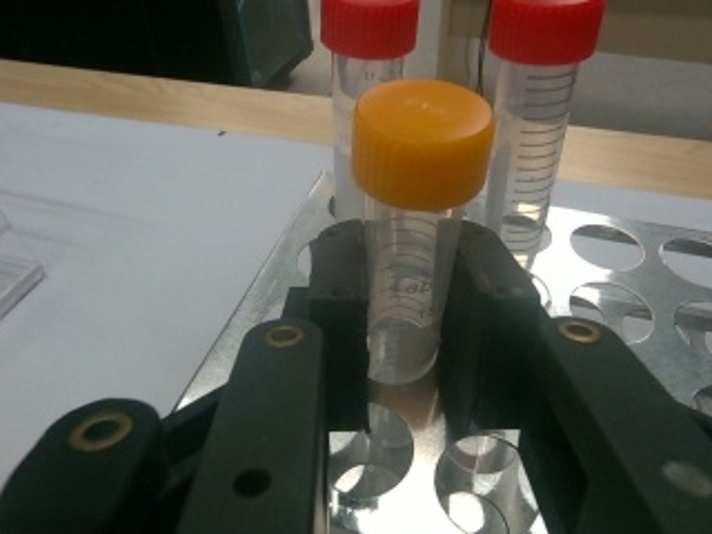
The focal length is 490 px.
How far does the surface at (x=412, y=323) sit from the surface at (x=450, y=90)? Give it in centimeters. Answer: roughly 3.7 centimeters
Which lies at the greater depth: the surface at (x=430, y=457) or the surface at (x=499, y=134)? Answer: the surface at (x=499, y=134)
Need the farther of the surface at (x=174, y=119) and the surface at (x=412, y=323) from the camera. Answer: the surface at (x=174, y=119)
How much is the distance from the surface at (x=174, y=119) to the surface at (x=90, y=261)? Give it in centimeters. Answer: roughly 18.1 centimeters
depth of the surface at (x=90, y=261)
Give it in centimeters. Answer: roughly 24.2 centimeters
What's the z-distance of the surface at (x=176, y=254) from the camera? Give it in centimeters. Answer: roughly 24.3 centimeters
